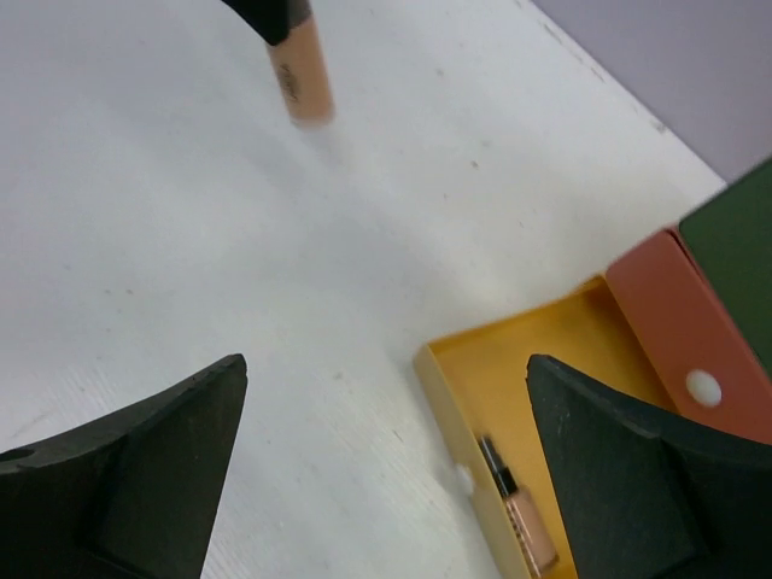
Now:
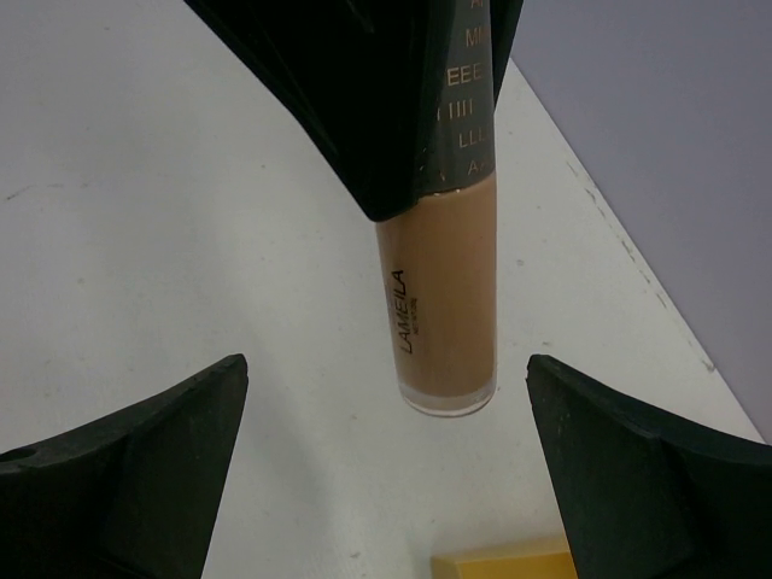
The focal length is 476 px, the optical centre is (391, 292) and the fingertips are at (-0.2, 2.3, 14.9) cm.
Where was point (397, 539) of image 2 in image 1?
[376, 352]
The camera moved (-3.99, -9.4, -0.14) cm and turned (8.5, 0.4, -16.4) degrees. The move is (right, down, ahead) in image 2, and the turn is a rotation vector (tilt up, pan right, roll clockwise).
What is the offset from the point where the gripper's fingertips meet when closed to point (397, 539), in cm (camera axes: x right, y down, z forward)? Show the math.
Same point in image 1: (376, 352)
Lens distortion: small
Corrected for the turn = (376, 352) rotated by (-8.5, -0.4, 16.4) degrees = (345, 417)
Shift in y = 417 - 539 = -122 px
Pixels from centre = 417 - 292 = 125 px
Depth = (focal length * move down - pixels from centre * move ahead) / shift = (476 * (-9.4) - 125 * (-0.14)) / (-122) = (-4474.4 - (-17.5)) / (-122) = -4456.9 / (-122) = 36.5 cm
Right of the camera ≈ 0.4 cm
Down from the camera ≈ 19.1 cm
Offset = (right, down, depth) - fingertips = (0.4, 19.1, 36.5) - (-0.2, 2.3, 14.9) = (0.6, 16.8, 21.6) cm
Would the fingertips close on that exact spot? no
